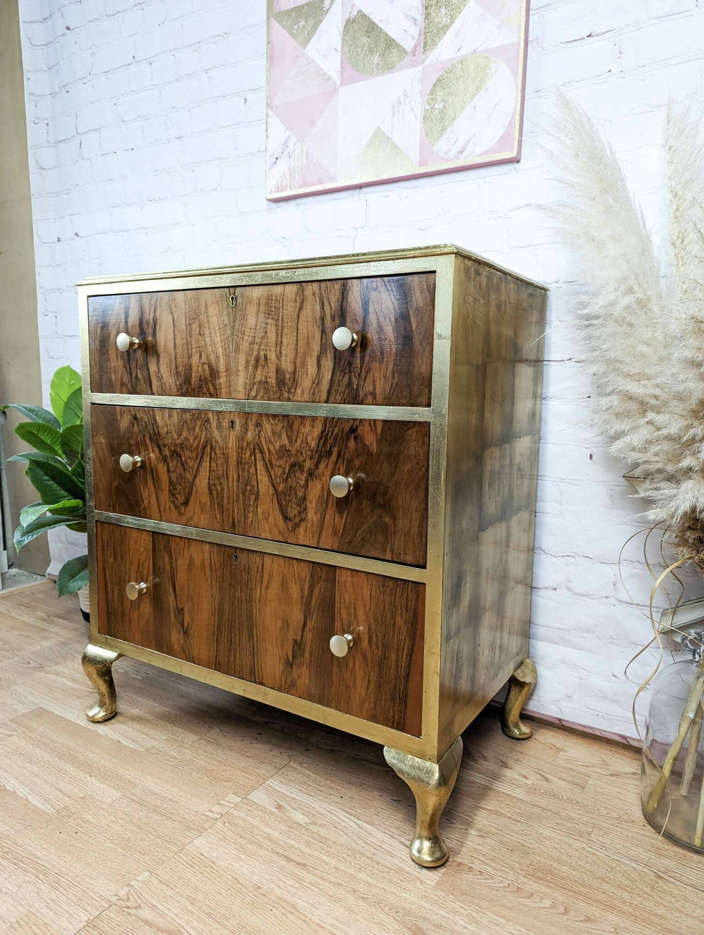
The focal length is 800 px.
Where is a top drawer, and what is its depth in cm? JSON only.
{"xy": [270, 340], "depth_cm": 118.4}
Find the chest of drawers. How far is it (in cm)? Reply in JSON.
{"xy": [322, 494], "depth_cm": 116.1}
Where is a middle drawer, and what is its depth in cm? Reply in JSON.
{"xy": [267, 475], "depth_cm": 121.1}
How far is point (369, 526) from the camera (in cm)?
112.3
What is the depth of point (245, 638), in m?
1.267
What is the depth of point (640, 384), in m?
1.124
